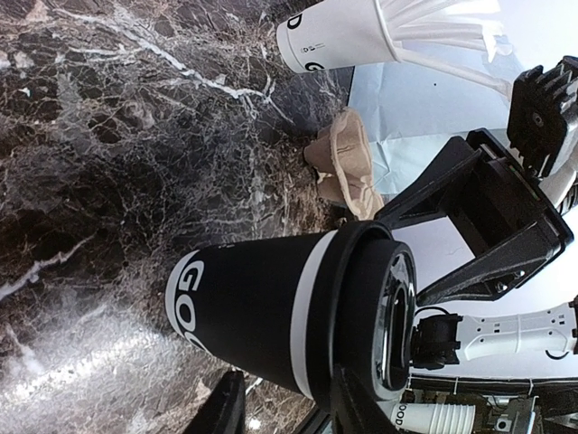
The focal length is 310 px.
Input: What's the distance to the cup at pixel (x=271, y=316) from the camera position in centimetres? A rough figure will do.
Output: around 11 cm
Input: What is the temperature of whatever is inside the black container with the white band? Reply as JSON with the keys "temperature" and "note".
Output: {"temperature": null, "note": "The photo can't show how hot or cold the contents are."}
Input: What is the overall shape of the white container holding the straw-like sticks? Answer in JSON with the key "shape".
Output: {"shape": "tapered cylinder"}
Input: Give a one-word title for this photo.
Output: Robotics
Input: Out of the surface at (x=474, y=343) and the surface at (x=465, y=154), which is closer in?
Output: the surface at (x=465, y=154)
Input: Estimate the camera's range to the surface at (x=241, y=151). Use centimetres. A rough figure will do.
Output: around 23 cm
